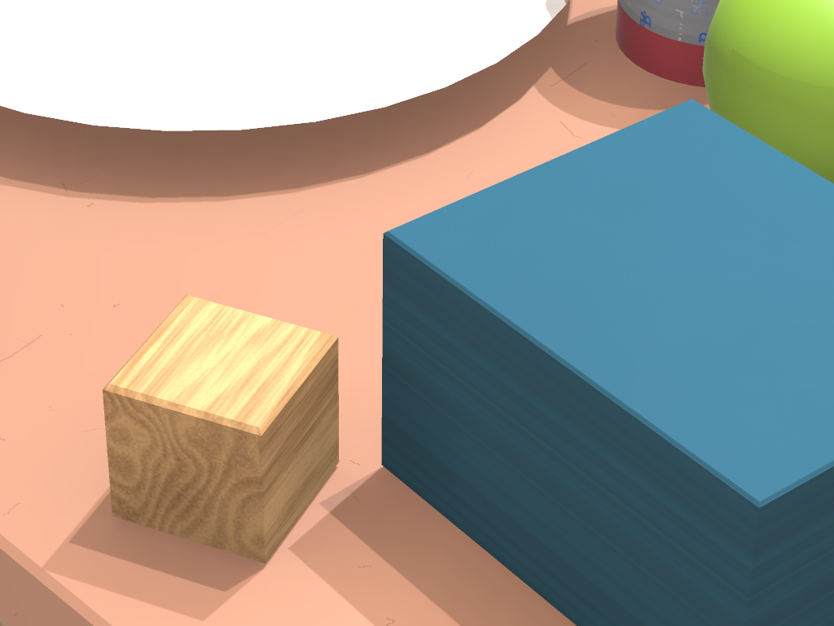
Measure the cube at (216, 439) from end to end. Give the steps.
Real size: about 5.8 cm
Endpoints: (189, 539), (251, 313)
Size in the image = sqrt((251 - 189)^2 + (539 - 313)^2) = 234 px
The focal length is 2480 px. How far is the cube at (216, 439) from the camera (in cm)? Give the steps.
Depth = focal length * real size / size in the image = 2480 * 5.8 / 234 = 61.5 cm
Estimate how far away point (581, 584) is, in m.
0.580
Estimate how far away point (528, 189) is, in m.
0.608
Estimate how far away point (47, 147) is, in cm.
75.7
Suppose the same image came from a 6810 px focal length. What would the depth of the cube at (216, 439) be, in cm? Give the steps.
Depth = focal length * real size / size in the image = 6810 * 5.8 / 234 = 168.8 cm
